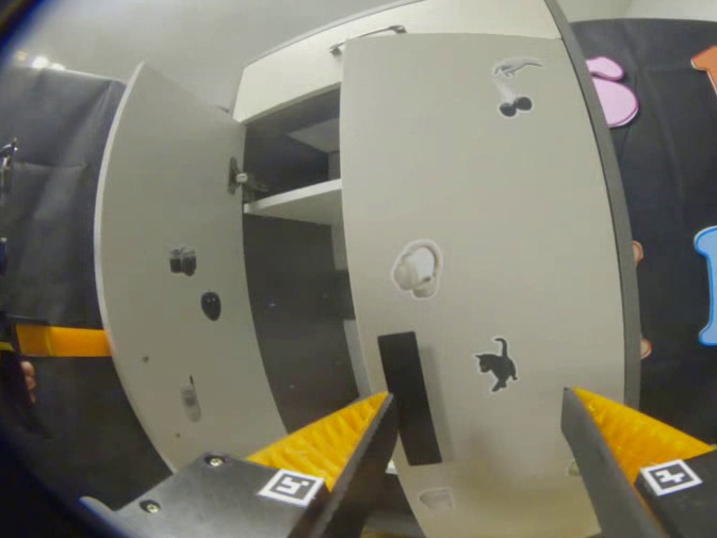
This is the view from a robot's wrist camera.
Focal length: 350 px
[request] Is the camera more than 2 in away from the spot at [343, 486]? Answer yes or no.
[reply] yes
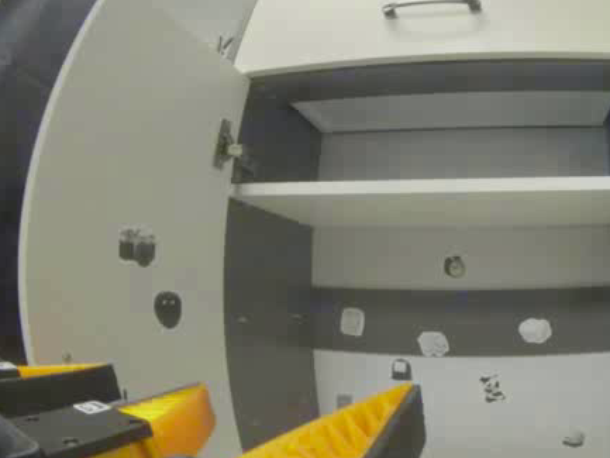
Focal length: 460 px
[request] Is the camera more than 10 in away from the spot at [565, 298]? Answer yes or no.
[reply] yes
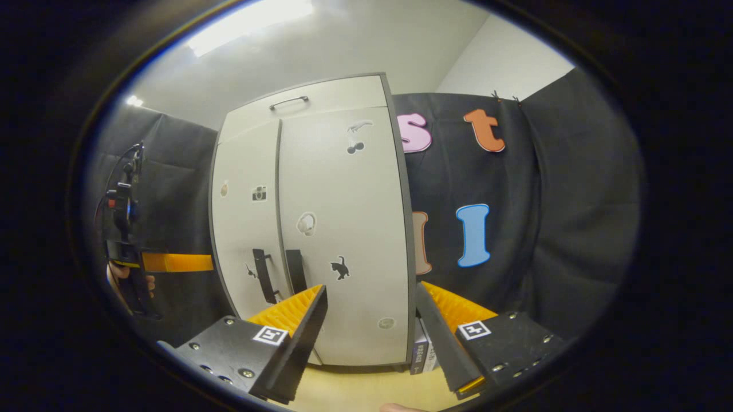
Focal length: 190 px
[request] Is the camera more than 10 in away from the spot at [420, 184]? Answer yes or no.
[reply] yes
